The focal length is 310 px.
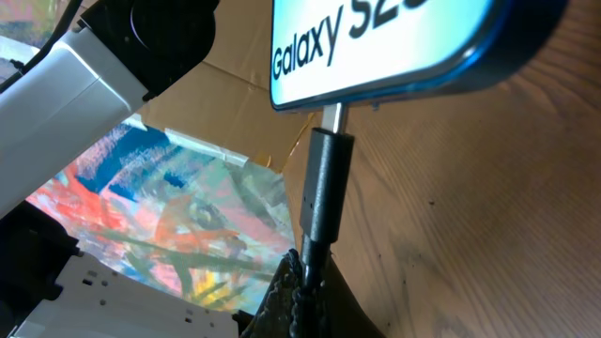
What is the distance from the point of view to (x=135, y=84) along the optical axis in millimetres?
181

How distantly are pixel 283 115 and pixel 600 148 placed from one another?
0.64m

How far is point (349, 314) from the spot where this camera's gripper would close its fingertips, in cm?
3.6

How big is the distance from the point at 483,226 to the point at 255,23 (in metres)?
0.61

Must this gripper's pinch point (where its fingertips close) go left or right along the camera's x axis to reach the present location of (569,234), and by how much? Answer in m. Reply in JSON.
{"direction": "right", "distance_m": 0.212}

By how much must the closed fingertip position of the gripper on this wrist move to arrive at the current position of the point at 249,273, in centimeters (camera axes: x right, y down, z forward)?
(-18.3, 36.7, 105.6)

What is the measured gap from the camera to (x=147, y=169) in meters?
0.85

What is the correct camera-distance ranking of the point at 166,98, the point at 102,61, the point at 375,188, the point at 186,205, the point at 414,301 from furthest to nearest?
the point at 186,205 → the point at 166,98 → the point at 375,188 → the point at 414,301 → the point at 102,61

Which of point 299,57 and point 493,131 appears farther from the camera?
point 493,131

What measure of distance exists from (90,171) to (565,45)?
3.275 ft

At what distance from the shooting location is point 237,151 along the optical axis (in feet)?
2.79

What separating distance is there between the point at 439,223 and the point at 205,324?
0.29 metres

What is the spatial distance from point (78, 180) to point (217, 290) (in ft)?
2.08

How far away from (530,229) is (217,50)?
66.5 centimetres

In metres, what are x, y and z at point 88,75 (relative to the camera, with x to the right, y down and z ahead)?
(-0.119, -0.052, 0.172)

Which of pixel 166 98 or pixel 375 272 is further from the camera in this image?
pixel 166 98

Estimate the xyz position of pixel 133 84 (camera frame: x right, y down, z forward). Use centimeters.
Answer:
(-9.8, -4.9, 18.1)

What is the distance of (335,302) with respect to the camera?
0.213ft

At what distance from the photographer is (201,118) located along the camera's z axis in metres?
0.78

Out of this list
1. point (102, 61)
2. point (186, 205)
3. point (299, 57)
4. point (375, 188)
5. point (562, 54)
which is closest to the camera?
point (299, 57)

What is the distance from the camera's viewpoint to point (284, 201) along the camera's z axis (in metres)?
0.98

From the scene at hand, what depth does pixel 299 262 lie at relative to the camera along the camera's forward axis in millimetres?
85

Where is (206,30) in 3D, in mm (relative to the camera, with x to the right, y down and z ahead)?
(-55, -82, 182)

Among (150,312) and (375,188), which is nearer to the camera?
(150,312)

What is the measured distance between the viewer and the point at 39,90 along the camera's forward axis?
171 millimetres

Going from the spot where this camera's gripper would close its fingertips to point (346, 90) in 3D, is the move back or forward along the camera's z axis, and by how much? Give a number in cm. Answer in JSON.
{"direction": "back", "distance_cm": 4.1}

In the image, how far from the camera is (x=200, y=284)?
1150 mm
